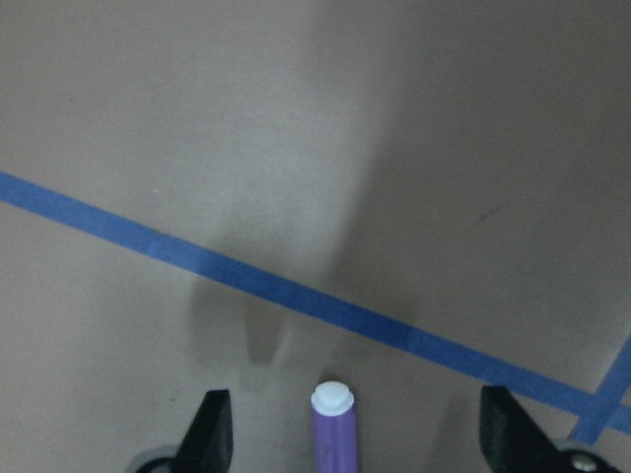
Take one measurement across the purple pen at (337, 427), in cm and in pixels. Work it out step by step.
True span ~ 1.5 cm
Opposite edges: (313, 429), (356, 426)
Span in the image = sqrt((356 - 313)**2 + (429 - 426)**2) = 43 px
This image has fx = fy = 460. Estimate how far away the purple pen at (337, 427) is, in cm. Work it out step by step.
Distance from the camera = focal length * true span / span in the image = 460 * 1.5 / 43 = 16.0 cm
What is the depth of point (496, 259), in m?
0.15
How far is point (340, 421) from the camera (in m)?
0.16
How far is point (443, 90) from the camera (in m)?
0.14
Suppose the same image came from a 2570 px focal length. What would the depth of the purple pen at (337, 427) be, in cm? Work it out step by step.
Distance from the camera = focal length * true span / span in the image = 2570 * 1.5 / 43 = 89.7 cm
